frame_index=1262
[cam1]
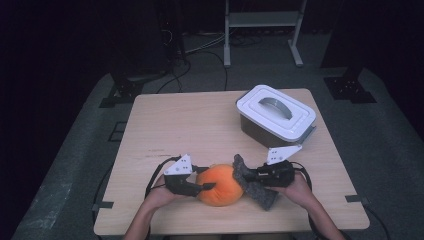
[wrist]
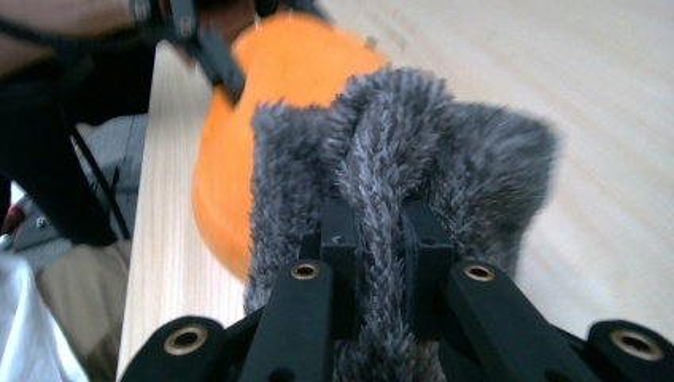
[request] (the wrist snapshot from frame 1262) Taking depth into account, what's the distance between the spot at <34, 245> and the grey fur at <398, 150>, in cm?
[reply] Roughly 150.4 cm in a straight line.
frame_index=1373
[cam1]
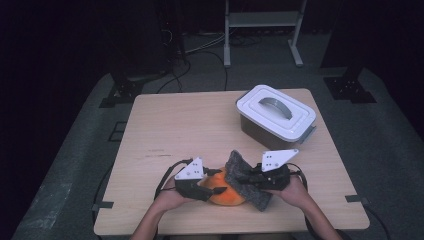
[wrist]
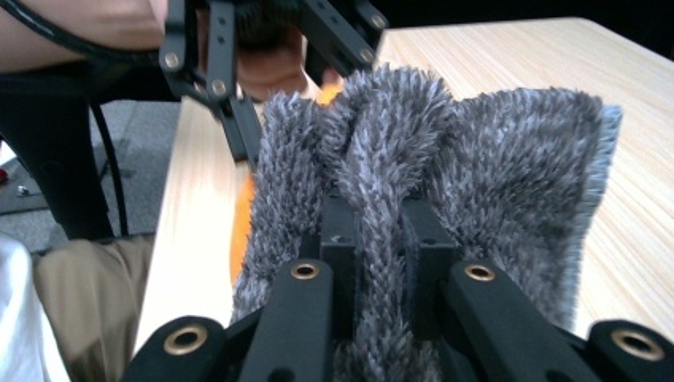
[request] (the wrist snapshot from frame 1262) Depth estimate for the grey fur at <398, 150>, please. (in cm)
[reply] Depth: 8.4 cm.
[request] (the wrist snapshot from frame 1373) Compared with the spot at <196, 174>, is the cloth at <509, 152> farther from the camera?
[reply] no
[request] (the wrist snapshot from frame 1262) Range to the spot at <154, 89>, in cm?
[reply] About 36.5 cm from the camera.
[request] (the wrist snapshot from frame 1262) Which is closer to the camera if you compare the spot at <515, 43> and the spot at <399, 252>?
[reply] The spot at <399, 252> is the nearer one.
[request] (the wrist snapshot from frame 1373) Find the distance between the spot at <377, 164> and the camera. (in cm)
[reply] Around 8.3 cm.
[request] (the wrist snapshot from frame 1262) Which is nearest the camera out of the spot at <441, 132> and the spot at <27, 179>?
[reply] That's the spot at <441, 132>.
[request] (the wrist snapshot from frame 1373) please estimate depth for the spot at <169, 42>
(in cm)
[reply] Roughly 14.5 cm.
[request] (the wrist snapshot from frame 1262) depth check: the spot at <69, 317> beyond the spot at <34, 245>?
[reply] no
